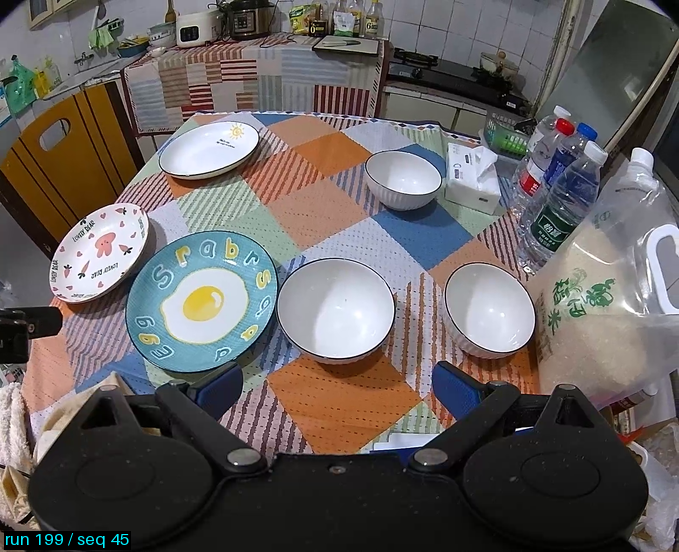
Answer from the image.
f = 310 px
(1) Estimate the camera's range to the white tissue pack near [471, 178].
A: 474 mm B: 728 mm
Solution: A
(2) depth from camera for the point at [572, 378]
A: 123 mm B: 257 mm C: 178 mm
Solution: B
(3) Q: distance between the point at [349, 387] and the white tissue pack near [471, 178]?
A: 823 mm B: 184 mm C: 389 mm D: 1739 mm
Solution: C
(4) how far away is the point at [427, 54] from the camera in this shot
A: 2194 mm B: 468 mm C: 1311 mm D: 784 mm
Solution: C
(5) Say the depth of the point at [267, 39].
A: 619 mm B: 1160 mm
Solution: B
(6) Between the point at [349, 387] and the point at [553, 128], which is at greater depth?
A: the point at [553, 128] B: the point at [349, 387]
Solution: A
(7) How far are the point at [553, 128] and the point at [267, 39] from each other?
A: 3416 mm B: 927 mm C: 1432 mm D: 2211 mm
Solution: C
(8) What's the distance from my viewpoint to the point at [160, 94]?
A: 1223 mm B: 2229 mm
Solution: A
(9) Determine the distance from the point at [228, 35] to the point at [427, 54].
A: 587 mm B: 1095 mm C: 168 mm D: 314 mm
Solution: B
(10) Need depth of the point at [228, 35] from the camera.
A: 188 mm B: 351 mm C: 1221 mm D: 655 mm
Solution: C
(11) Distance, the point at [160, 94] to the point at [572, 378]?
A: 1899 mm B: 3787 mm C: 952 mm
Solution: A
